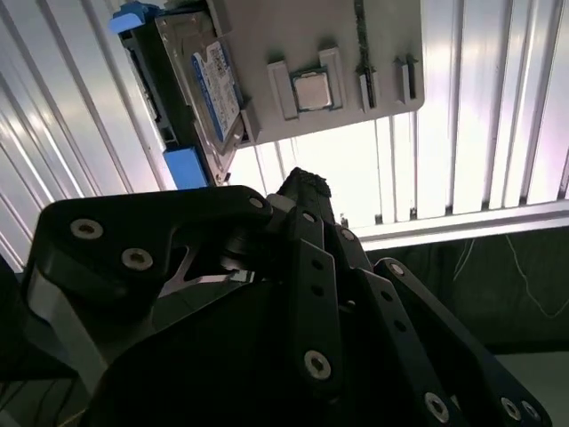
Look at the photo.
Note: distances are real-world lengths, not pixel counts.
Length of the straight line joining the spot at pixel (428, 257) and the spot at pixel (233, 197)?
58.2 in.

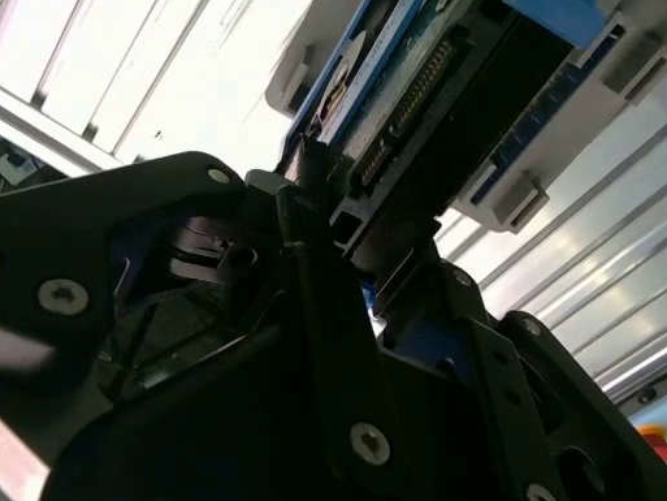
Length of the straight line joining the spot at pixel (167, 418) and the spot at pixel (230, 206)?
2.1 in.

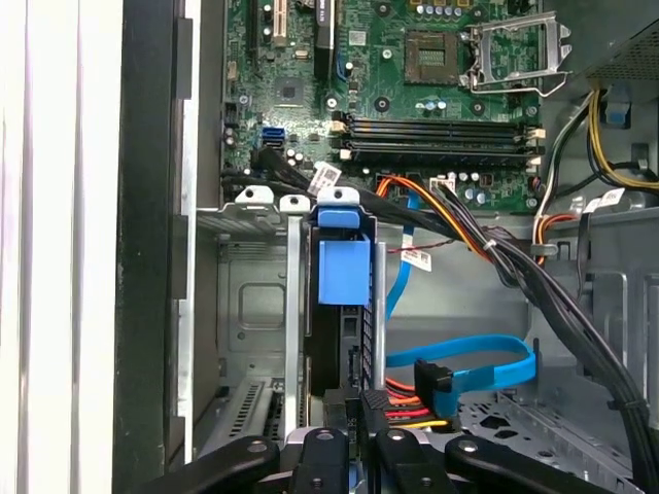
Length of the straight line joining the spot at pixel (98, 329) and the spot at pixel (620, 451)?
14.2 in.

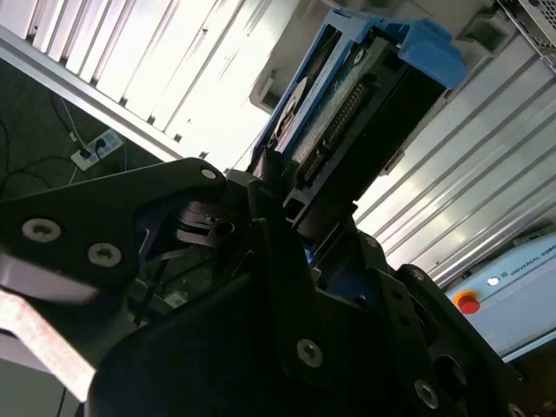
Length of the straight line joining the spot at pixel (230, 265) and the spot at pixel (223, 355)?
1.5 in.

